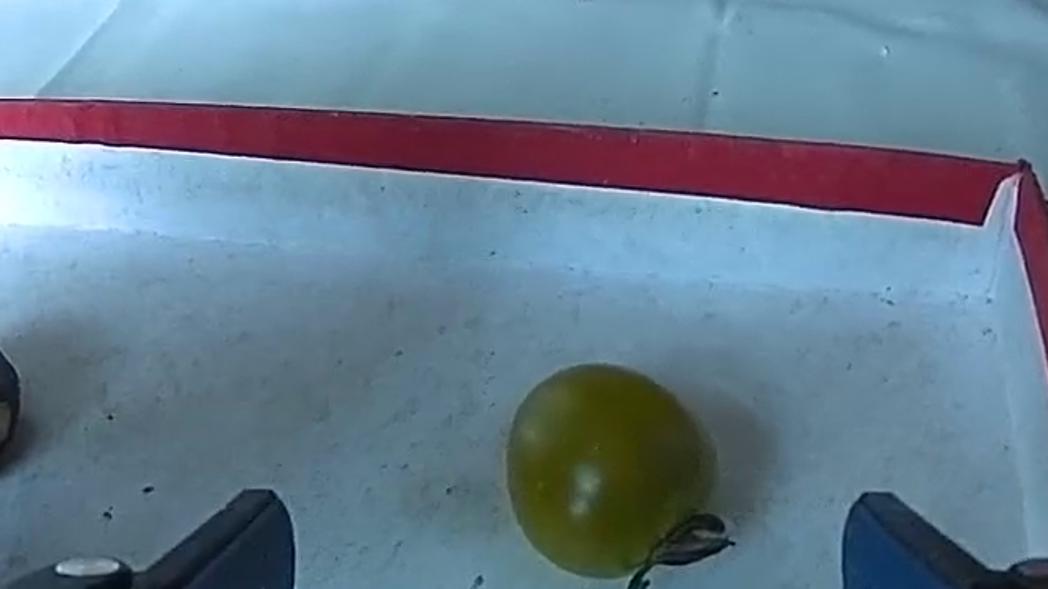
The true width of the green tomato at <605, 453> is 3.3 centimeters.
